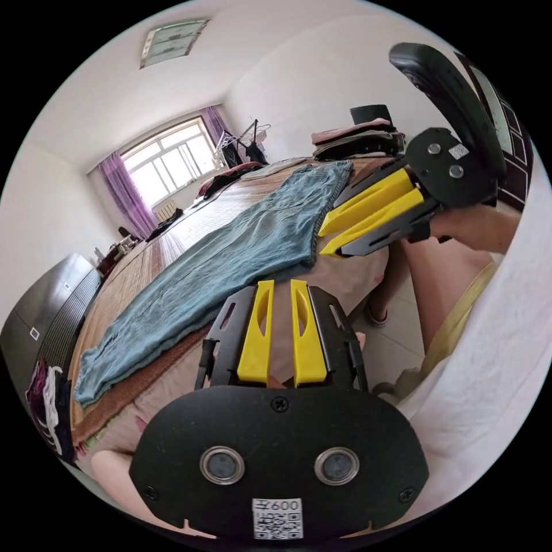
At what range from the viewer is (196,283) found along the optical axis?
46.3cm

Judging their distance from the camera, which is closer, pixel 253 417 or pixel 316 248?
pixel 253 417

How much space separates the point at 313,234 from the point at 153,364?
526 millimetres

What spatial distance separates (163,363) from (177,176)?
6.002 metres

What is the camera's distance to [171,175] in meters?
3.886

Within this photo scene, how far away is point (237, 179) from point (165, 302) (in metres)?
2.059

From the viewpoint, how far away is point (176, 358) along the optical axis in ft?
1.028

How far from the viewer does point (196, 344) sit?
12.86 inches

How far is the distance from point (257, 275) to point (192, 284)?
0.230m

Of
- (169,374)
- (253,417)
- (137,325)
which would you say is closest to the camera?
(253,417)

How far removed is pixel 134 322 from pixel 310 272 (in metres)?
0.597

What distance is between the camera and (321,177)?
67.5 cm

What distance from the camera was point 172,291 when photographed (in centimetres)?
47.1

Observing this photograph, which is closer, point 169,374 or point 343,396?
point 343,396

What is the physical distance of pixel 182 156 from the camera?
3.817 metres

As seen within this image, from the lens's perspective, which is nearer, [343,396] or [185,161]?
[343,396]

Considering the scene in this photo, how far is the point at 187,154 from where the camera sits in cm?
387.6

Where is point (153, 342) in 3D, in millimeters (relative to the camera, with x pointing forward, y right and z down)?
(329, -320, 152)

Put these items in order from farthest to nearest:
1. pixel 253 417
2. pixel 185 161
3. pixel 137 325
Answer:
1. pixel 185 161
2. pixel 137 325
3. pixel 253 417

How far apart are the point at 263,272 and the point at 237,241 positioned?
0.258 metres

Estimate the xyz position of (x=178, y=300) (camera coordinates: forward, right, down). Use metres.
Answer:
(0.432, -0.299, 0.053)

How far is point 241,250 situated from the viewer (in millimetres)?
522

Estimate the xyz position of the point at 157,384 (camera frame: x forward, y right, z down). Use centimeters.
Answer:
(28.0, -29.2, 24.4)
